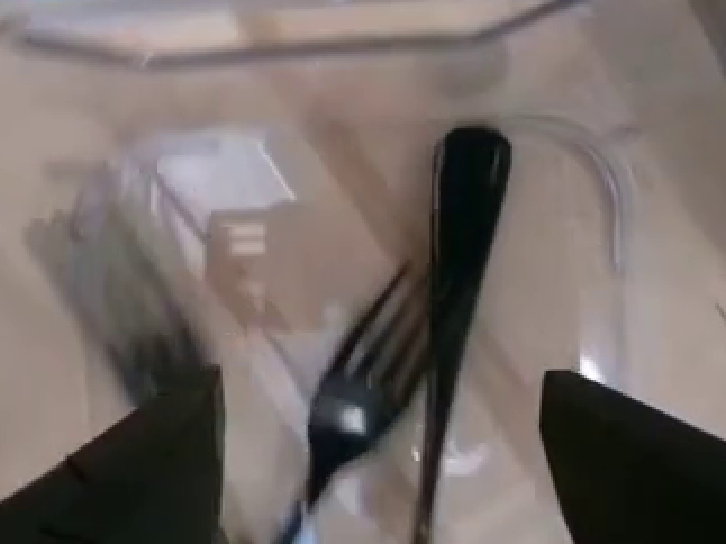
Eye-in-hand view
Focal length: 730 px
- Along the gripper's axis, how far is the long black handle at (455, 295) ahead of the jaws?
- roughly 7.5 cm
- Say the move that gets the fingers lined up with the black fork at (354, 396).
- 0.5 cm left / 4.3 cm down
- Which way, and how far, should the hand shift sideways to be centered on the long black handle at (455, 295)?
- 2.0 cm right
